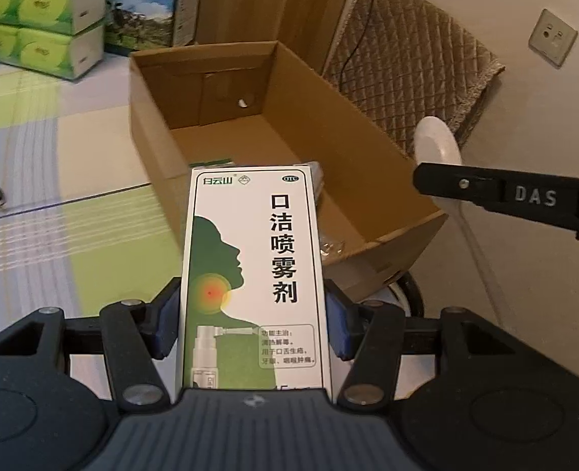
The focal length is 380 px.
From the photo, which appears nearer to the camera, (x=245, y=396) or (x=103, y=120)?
(x=245, y=396)

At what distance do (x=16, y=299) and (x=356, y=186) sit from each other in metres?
0.399

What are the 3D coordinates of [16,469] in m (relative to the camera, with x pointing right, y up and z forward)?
(-0.038, -0.036, 0.037)

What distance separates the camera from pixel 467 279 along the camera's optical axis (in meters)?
0.876

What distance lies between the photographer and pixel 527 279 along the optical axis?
735mm

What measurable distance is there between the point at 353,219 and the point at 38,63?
0.576 m

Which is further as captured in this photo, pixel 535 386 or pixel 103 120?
pixel 103 120

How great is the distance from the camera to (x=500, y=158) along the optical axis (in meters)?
0.717

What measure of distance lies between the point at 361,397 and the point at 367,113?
90.7 centimetres

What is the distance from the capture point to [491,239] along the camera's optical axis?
79.3 cm

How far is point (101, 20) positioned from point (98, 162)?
0.962 feet

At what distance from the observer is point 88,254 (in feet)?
1.166

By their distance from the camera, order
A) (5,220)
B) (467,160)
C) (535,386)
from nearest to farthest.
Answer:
(535,386) → (5,220) → (467,160)

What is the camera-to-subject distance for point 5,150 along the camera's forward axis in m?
0.399

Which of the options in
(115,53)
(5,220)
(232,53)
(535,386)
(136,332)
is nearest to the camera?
(535,386)

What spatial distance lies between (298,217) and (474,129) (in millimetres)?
757

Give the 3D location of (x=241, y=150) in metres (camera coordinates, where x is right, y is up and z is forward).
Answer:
(-0.067, 0.118, 0.514)

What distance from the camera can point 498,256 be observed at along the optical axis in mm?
788

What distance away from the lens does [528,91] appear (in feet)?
2.007

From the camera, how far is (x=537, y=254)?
702 mm

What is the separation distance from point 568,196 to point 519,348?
2.99 inches

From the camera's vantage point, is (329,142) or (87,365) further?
(329,142)

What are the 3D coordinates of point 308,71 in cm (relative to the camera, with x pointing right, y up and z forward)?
(2.7, 20.8, 45.2)
